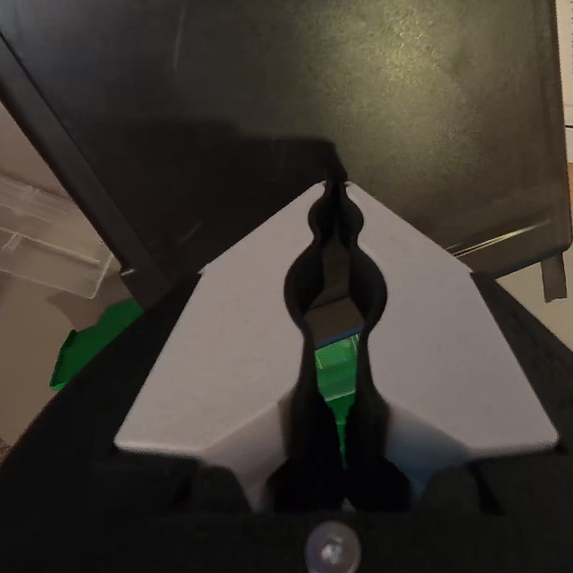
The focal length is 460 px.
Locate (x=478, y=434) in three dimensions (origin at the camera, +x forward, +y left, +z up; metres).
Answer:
(0.065, -0.028, -0.021)

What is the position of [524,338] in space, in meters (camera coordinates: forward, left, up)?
(0.077, -0.042, -0.009)

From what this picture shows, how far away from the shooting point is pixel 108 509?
0.063 m

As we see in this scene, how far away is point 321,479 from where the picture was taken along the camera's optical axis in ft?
1.258

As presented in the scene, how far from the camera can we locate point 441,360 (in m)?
0.076

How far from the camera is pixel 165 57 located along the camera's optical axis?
12.6 centimetres

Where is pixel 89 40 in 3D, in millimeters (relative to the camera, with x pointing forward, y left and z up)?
(123, 52, 66)

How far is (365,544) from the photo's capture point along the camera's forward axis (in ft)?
0.175

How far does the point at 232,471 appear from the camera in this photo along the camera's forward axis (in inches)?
2.79

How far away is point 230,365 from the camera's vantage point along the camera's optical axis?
79 mm

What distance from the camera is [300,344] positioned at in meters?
0.080

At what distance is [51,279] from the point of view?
408mm
